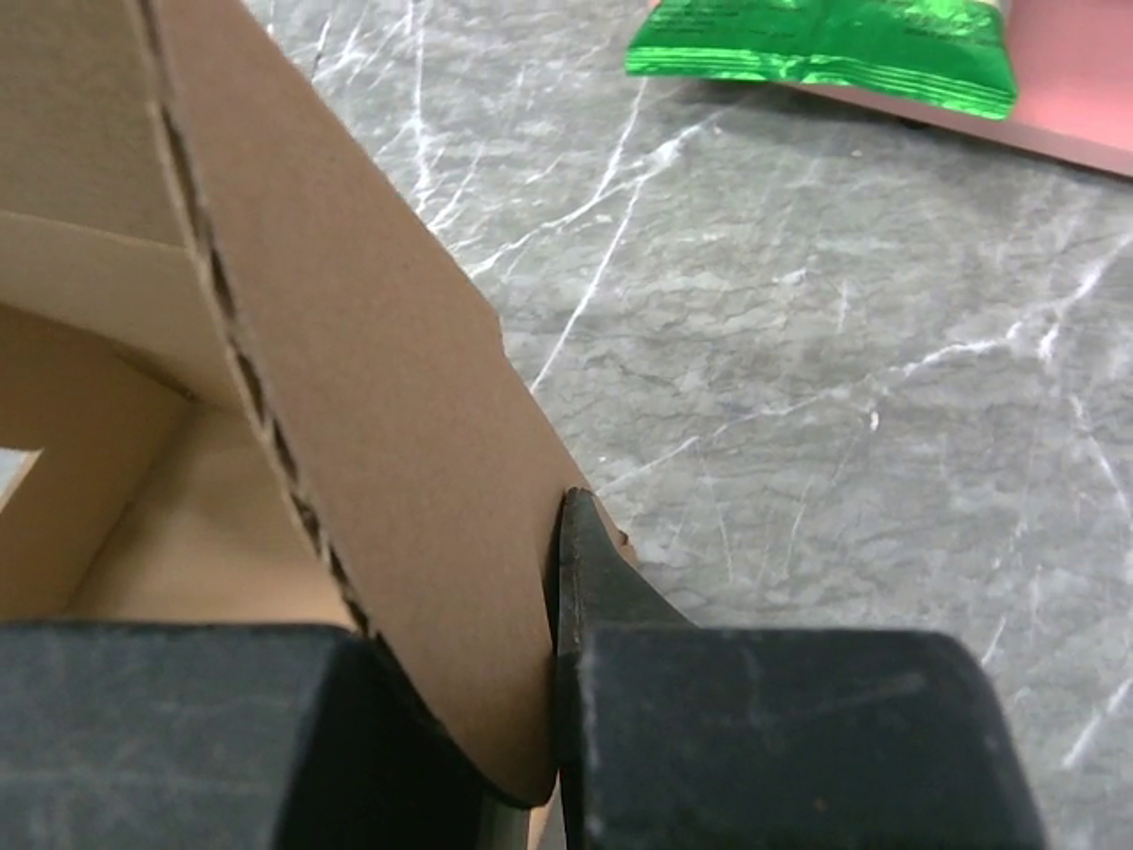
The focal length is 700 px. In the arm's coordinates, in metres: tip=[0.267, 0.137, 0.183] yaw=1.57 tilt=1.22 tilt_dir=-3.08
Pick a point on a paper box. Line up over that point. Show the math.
Paper box: pixel (245, 349)
Spot straight below the gripper: (555, 507)
Error right in the picture ≈ -0.004 m
Error up in the picture ≈ -0.009 m (measured in the arm's xy plane; from this camera angle, the point appears above the landing spot)
Picture right, in the arm's axes = (cos(yaw), sin(yaw)) = (cos(1.57), sin(1.57)) = (0.001, 1.000)
Picture up, in the arm's axes = (-sin(yaw), cos(yaw)) = (-1.000, 0.001)
Move = error right * picture right + error up * picture up = -0.004 * (0.001, 1.000) + (-0.009) * (-1.000, 0.001) = (0.009, -0.004) m
Target = tip + move = (0.267, 0.137) + (0.009, -0.004) = (0.276, 0.133) m
Length of the move = sqrt(0.009^2 + (-0.004)^2) = 0.010 m
Lined up before the move (within 0.02 m)? 0.010 < 0.02, so yes
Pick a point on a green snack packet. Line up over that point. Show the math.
Green snack packet: pixel (933, 52)
Spot straight below the gripper: (555, 507)
Error right in the picture ≈ 0.140 m
Error up in the picture ≈ 0.215 m
Picture right, in the arm's axes = (cos(yaw), sin(yaw)) = (cos(1.57), sin(1.57)) = (0.001, 1.000)
Picture up, in the arm's axes = (-sin(yaw), cos(yaw)) = (-1.000, 0.001)
Move = error right * picture right + error up * picture up = 0.140 * (0.001, 1.000) + 0.215 * (-1.000, 0.001) = (-0.215, 0.140) m
Target = tip + move = (0.267, 0.137) + (-0.215, 0.140) = (0.052, 0.277) m
Length of the move = sqrt((-0.215)^2 + 0.140^2) = 0.257 m
Lined up before the move (within 0.02 m)? 0.257 >= 0.02, so no
